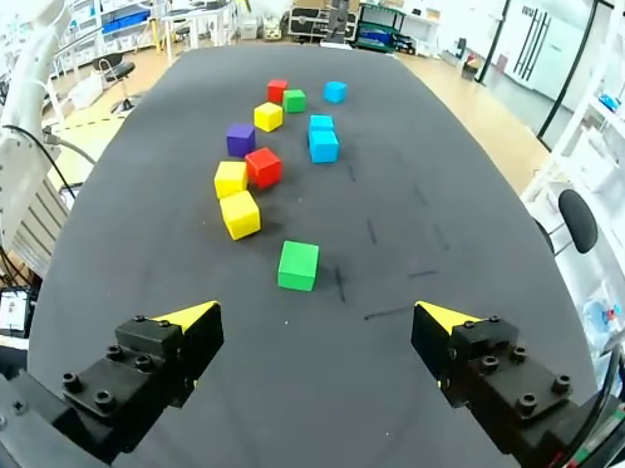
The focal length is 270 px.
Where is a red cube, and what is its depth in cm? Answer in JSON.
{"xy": [264, 166], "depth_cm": 27.7}
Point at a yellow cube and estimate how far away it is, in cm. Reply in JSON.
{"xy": [239, 208], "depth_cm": 23.4}
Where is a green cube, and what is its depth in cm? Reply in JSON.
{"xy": [300, 256], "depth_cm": 21.3}
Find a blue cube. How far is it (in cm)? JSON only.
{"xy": [334, 89], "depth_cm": 44.2}
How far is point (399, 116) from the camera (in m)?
0.464
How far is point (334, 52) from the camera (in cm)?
70.1
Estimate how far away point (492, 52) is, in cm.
313.5
